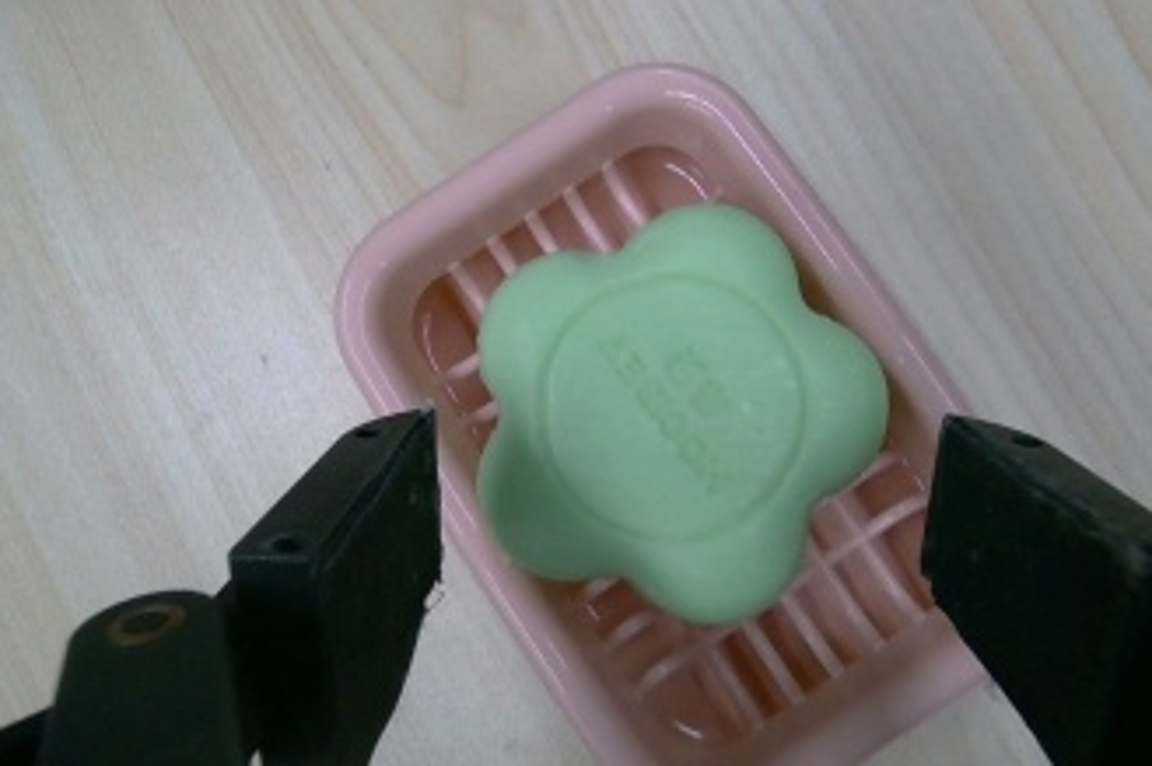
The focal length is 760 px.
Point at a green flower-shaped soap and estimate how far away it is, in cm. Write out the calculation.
Pixel: (695, 396)
Edges: (677, 613), (686, 207)
Span in the image = sqrt((686 - 677)^2 + (613 - 207)^2) = 406 px
Real span ≈ 6.1 cm
Depth = focal length * real span / span in the image = 760 * 6.1 / 406 = 11.4 cm
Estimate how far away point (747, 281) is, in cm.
11.3
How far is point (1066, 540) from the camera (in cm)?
7.1
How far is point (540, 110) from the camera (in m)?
0.169
